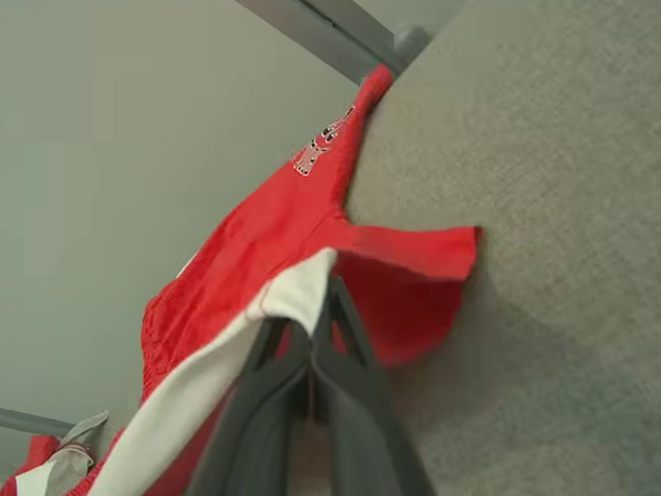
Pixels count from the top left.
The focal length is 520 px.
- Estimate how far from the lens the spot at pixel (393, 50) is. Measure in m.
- 0.558 meters.
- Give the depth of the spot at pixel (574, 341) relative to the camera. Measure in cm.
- 16.4 centimeters.
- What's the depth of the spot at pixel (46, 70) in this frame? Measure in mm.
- 511 millimeters.
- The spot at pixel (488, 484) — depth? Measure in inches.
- 6.6 inches.
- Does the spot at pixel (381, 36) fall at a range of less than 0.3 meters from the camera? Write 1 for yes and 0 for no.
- 0
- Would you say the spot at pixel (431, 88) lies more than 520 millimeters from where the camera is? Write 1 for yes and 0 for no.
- 0
